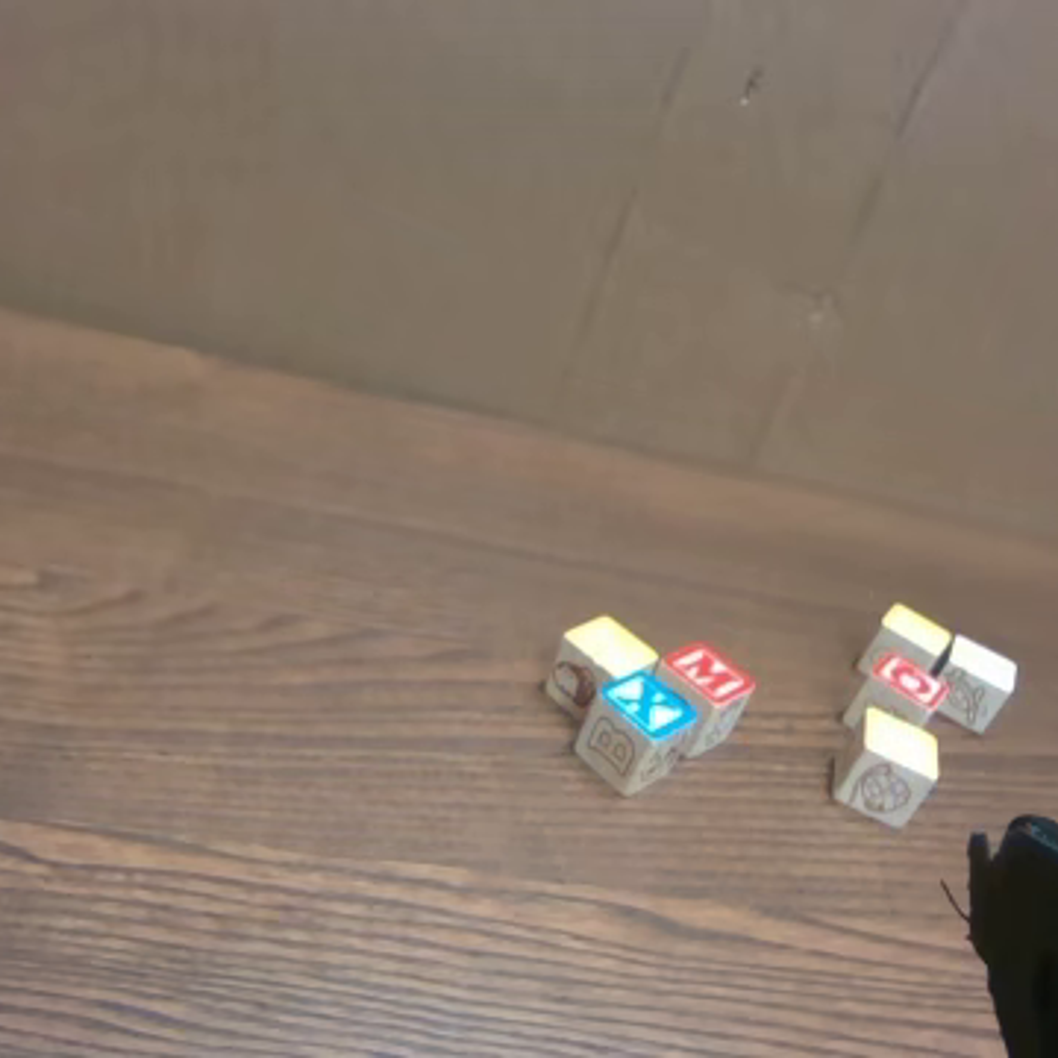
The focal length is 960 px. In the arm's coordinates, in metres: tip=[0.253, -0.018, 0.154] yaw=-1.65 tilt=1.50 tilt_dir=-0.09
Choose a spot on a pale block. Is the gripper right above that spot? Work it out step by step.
Pale block: pixel (889, 759)
Where the gripper would land: below the image
Offset right in the image ≈ 0.209 m
Offset up in the image ≈ 0.214 m
Image right, in the arm's axes = (cos(yaw), sin(yaw)) = (cos(-1.65), sin(-1.65)) = (-0.079, -0.997)
Image up, in the arm's axes = (-sin(yaw), cos(yaw)) = (0.997, -0.079)
Move = offset right × image right + offset up × image up = 0.209 × (-0.079, -0.997) + 0.214 × (0.997, -0.079) = (0.197, -0.225) m
New position = tip + move = (0.253, -0.018) + (0.197, -0.225) = (0.450, -0.243) m
Distance to move = √(0.197² + (-0.225)²) = 0.299 m
Lined up (within 0.02 m)? 0.299 ≥ 0.02, so no
